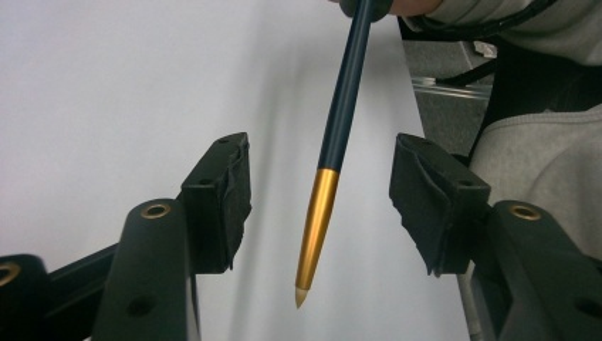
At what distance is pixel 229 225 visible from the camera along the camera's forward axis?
0.276 ft

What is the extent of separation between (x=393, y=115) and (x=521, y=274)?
21.5 cm

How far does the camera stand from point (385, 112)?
260mm

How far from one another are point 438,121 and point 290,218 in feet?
3.504

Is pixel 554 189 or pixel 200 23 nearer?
pixel 554 189

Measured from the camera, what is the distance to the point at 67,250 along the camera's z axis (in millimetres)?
175

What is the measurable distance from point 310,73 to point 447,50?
131.4 centimetres

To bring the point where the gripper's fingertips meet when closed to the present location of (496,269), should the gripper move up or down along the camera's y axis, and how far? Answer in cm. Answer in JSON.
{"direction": "down", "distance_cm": 2.1}

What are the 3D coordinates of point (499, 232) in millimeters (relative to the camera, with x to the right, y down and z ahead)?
(45, 14, 70)

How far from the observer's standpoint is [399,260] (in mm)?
184

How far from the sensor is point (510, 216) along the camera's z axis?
0.071m

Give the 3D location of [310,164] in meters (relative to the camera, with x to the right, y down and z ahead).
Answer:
(0.007, -0.005, 0.224)

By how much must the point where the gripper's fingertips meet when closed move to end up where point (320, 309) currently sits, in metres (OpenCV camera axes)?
(0.000, 0.072, 0.054)

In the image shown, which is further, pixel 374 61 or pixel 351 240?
pixel 374 61

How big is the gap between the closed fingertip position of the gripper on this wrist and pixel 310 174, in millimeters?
106

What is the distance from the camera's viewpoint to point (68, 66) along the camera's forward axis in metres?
0.272

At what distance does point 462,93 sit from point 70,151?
1.294m

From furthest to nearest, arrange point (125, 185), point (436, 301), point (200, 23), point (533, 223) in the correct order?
point (200, 23) → point (125, 185) → point (436, 301) → point (533, 223)

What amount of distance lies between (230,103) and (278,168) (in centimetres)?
7.8

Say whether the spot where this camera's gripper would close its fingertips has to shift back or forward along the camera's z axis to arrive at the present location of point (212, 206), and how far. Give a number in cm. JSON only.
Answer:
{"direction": "back", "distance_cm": 3.4}

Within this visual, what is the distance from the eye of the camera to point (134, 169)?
0.691 feet

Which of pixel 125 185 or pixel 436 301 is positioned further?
pixel 125 185

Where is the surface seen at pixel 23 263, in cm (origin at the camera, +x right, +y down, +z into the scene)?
(-5.6, 1.9, 6.1)

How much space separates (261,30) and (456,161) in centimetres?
29.3

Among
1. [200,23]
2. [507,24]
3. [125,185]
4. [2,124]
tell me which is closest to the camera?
[125,185]

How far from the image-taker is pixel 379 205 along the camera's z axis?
0.206 m

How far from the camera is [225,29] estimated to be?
32.3 cm
